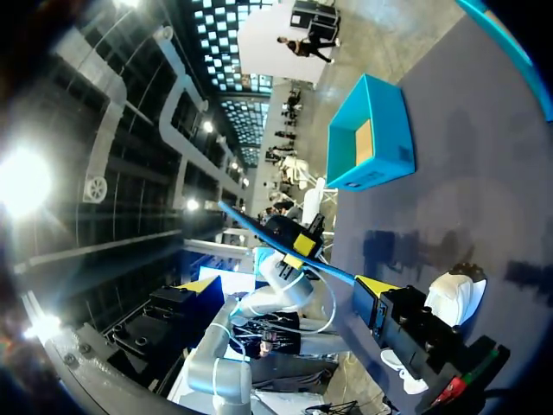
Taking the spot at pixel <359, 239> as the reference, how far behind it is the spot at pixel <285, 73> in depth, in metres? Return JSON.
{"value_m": 3.95}
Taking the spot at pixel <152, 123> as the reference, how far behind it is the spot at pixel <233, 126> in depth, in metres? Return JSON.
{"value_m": 3.43}
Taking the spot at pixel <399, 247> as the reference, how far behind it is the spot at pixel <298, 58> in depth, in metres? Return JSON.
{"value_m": 3.48}
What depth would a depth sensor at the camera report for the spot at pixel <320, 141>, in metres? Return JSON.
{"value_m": 4.21}
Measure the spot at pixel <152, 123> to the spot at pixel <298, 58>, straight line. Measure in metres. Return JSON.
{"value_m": 4.51}
